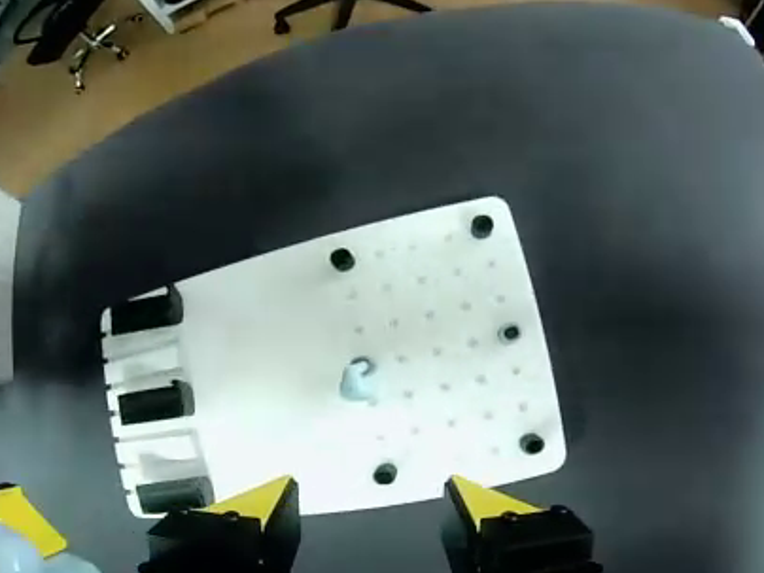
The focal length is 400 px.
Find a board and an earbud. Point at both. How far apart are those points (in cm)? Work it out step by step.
Board: at (426, 333), depth ~ 21.7 cm
Earbud: at (358, 377), depth ~ 21.2 cm
Gap in the image plane ~ 4.3 cm
Depth gap = 21.7 - 21.2 = 0.5 cm
Straight-line distance = sqrt(gap in the image plane**2 + depth gap**2) = sqrt(4.3**2 + 0.5**2) = 4.3 cm
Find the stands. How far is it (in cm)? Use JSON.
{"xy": [156, 405], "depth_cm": 21.3}
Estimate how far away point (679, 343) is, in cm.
19.8
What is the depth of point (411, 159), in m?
0.234
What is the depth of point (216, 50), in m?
1.200
